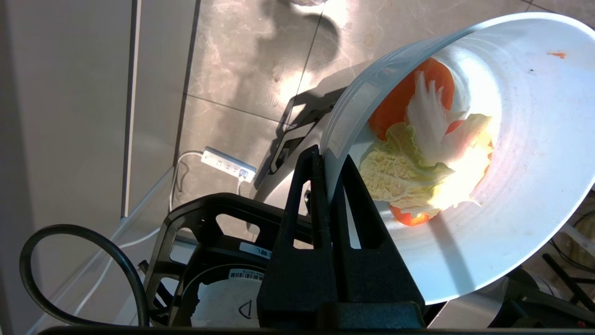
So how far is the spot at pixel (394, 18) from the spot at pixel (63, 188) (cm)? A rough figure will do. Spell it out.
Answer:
ninety-four centimetres
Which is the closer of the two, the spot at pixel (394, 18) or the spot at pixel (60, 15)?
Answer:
the spot at pixel (60, 15)
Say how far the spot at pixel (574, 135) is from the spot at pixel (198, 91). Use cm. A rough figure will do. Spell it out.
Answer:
one hundred four centimetres
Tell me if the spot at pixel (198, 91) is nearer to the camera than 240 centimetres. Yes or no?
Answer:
yes
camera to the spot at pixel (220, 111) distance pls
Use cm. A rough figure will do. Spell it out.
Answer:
one hundred eight centimetres
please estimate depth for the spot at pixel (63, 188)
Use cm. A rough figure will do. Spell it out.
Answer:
fifty centimetres
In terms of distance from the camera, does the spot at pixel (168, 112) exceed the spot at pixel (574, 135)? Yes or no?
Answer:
yes
